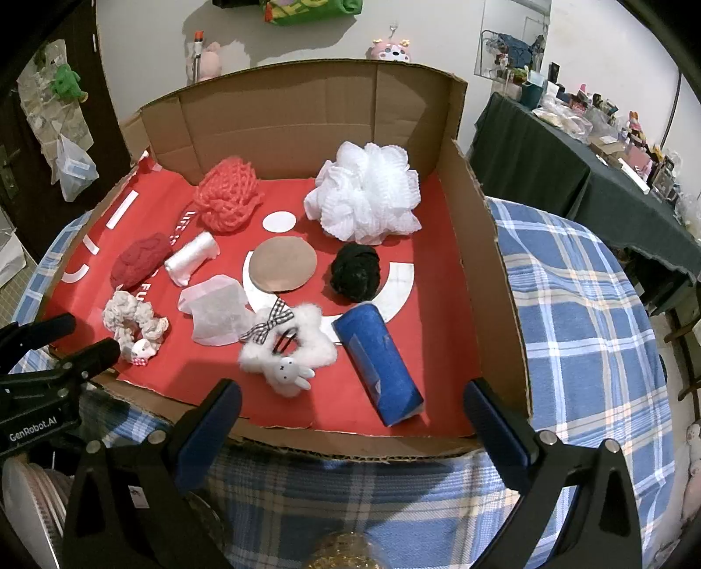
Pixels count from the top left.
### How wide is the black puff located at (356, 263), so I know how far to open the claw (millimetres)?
~32 millimetres.

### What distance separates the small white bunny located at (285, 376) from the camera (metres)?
~0.141 metres.

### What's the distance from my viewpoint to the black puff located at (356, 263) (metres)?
~0.171 metres.

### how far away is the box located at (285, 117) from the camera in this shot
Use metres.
~0.217 metres.

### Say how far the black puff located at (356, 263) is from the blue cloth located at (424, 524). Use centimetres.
~16.9 centimetres.

